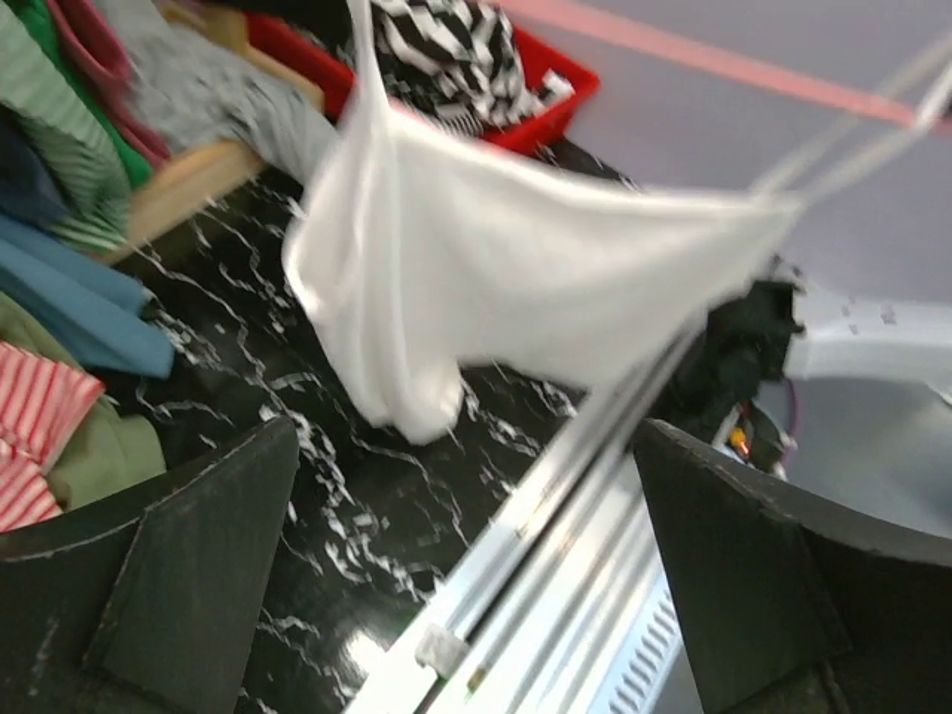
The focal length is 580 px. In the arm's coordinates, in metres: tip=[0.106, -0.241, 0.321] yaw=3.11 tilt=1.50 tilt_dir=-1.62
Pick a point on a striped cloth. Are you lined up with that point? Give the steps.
Striped cloth: pixel (61, 127)
Going straight down, the gripper lands at: (368, 652)
Offset right in the picture ≈ -0.229 m
Offset up in the picture ≈ 0.243 m
Picture right, in the arm's axes = (cos(yaw), sin(yaw)) = (cos(3.11), sin(3.11)) = (-1.000, 0.032)
Picture up, in the arm's axes = (-sin(yaw), cos(yaw)) = (-0.032, -1.000)
Move = offset right × picture right + offset up × picture up = -0.229 × (-1.000, 0.032) + 0.243 × (-0.032, -1.000) = (0.221, -0.250) m
Target = tip + move = (0.106, -0.241) + (0.221, -0.250) = (0.327, -0.491) m
Length of the move = √(0.221² + (-0.250)²) = 0.334 m
Lined up (within 0.02 m)? 0.334 ≥ 0.02, so no
